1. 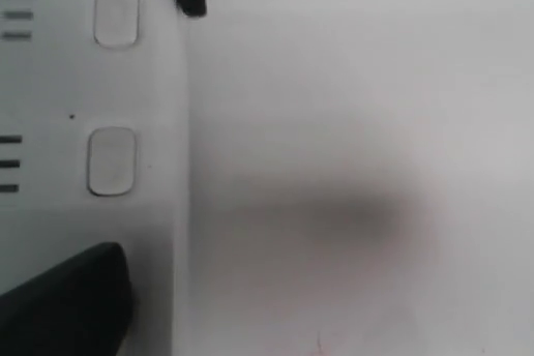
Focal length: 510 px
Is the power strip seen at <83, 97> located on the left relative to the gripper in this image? Yes
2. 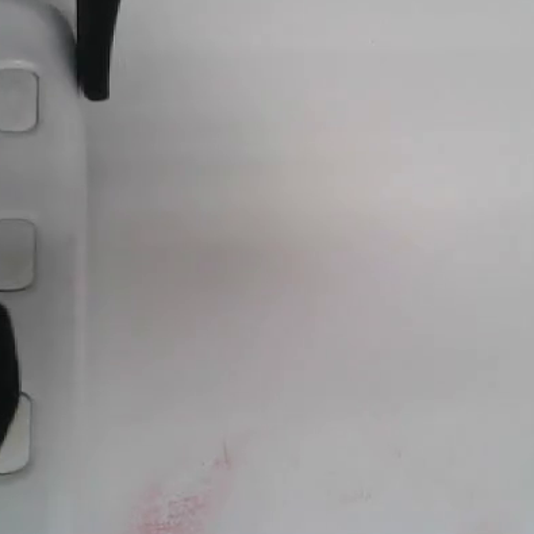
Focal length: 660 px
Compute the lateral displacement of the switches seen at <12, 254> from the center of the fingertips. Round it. 0.07 m left
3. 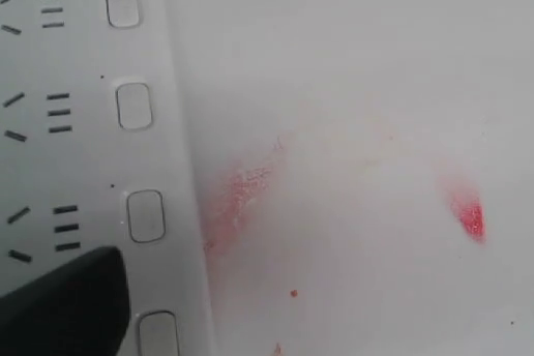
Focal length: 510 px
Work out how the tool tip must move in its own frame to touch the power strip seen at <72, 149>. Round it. 0.09 m left / 0.02 m up / 0.07 m forward
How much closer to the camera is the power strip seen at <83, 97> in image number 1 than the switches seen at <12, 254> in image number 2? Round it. 0.04 m
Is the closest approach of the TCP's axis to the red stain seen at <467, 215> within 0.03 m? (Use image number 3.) No
